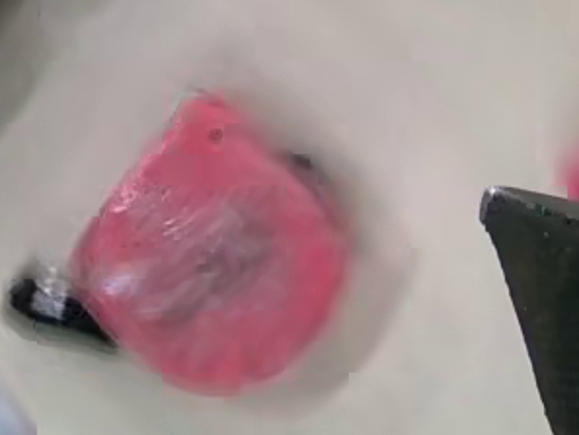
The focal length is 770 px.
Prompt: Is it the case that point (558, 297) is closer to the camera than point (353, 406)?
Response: yes

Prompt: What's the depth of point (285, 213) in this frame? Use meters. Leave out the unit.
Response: 0.167

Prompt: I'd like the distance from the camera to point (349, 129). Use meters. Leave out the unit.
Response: 0.178

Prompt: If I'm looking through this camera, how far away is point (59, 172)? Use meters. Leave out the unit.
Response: 0.191

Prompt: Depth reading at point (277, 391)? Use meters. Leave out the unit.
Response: 0.180

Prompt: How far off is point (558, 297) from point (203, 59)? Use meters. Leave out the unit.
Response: 0.115

